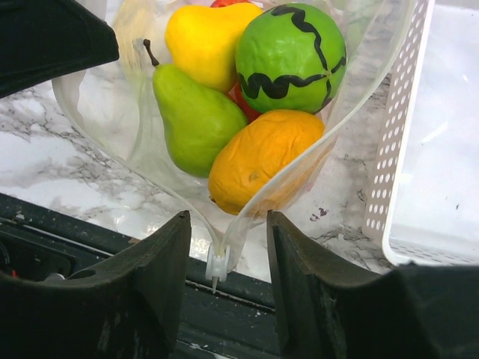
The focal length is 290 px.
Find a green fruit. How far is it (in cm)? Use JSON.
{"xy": [292, 48], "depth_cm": 18.1}
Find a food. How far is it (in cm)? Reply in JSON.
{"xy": [280, 134], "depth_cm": 17.5}
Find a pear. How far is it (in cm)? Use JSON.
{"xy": [202, 119], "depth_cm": 20.8}
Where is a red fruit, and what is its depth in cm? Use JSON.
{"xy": [250, 112], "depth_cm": 22.8}
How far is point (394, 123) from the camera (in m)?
0.281
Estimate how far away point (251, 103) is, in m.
0.212
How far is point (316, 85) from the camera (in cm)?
19.0
